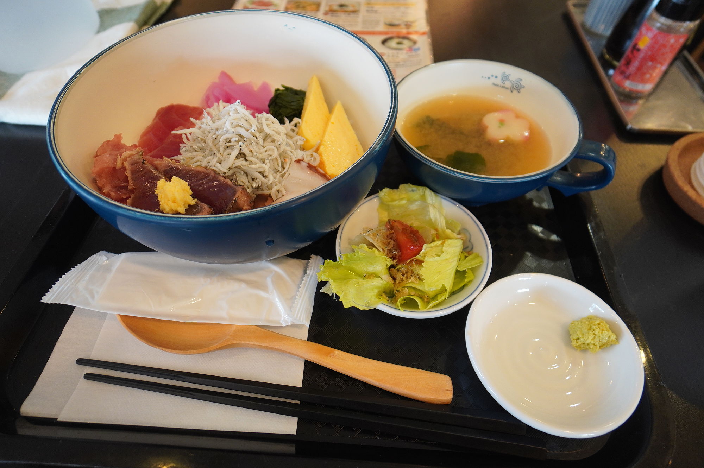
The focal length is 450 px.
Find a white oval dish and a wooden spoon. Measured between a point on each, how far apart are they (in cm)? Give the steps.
White oval dish: pixel (550, 356), depth ≈ 22.5 cm
Wooden spoon: pixel (292, 346), depth ≈ 21.8 cm
Offset across the image ≈ 12.8 cm
Depth offset = 22.5 - 21.8 = 0.7 cm
Total distance = √(offset across the image² + depth offset²) = √(12.8² + 0.7²) = 12.8 cm
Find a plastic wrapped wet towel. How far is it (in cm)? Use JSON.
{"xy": [191, 288], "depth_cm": 23.5}
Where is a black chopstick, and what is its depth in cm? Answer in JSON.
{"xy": [354, 418], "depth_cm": 20.0}
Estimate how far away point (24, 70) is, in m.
0.342
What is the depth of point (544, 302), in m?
0.241
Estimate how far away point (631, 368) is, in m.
0.209
